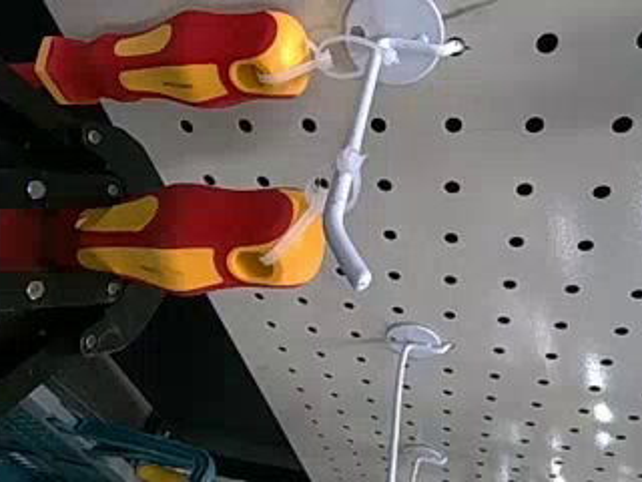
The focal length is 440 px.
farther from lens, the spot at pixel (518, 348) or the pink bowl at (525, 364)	not in frame
